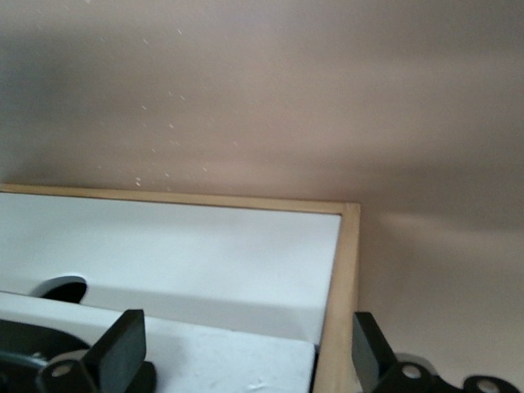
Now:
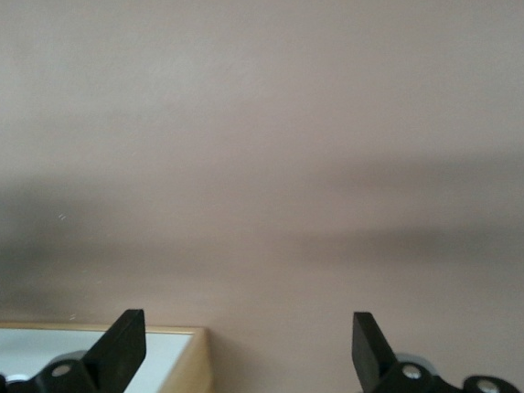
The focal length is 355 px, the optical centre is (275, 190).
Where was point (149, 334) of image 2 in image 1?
[265, 209]
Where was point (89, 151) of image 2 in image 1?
out of view
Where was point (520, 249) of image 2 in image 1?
out of view
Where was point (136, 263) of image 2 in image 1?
[235, 84]
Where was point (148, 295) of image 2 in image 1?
[259, 145]
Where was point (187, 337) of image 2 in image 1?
[336, 217]
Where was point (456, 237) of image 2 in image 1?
out of view
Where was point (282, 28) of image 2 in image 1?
out of view
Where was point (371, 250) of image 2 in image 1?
out of view
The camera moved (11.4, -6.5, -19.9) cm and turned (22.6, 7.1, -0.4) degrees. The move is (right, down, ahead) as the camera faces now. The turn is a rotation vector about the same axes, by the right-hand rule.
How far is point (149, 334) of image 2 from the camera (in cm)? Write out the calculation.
In image 1: (265, 209)
Lens distortion: small
With the camera's turn undone = (265, 209) rotated by (-22.6, -7.1, 0.4) degrees = (216, 362)
Shift in x = 216 - 149 = 67 px
Pixels from centre = 216 - 275 = -59 px
Depth = (focal length * move right - pixels from centre * move ahead) / shift = (355 * 11.4 - (-59) * (-19.9)) / 67 = (4047 - 1174.1) / 67 = 2872.9 / 67 = 42.9 cm
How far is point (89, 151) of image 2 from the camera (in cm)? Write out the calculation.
In image 1: out of view, so can't triangulate
Depth ~ 39.9 cm
